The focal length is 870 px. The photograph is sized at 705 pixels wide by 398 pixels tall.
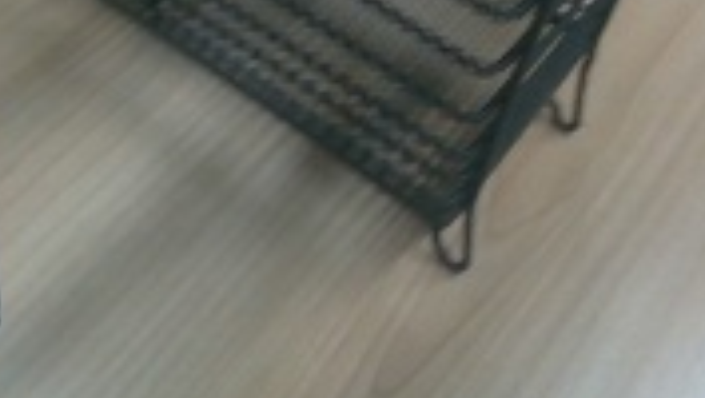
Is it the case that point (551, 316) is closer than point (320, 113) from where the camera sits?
Yes

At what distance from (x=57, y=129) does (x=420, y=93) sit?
0.379 feet

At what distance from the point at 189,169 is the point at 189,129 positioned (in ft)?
0.05

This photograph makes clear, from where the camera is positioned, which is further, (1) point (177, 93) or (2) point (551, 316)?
(1) point (177, 93)

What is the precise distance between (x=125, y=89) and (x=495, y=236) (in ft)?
0.41

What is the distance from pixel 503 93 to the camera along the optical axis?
0.18 meters

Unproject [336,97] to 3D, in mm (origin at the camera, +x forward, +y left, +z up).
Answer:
(278, 6, 33)

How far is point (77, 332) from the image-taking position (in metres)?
0.23

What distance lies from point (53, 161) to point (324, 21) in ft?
0.33

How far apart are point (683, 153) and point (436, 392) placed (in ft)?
0.37

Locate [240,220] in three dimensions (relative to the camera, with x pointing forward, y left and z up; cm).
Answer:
(25.5, 3.3, -0.6)

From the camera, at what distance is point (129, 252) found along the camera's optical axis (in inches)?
9.75

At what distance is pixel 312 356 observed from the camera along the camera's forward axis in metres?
0.24

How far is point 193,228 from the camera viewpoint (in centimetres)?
25.3

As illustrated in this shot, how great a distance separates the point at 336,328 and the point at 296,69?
0.09 m

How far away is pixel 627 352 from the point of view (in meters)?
0.24

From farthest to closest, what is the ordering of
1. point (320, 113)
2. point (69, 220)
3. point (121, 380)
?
point (320, 113) → point (69, 220) → point (121, 380)

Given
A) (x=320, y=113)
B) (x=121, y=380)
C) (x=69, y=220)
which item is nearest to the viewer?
(x=121, y=380)

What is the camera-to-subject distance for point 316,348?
0.783ft

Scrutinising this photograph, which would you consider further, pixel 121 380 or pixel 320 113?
pixel 320 113

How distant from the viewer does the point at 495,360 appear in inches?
9.49

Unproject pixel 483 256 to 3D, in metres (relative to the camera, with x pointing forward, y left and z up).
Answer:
(0.255, -0.038, -0.016)

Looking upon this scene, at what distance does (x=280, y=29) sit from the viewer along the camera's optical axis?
0.29 m
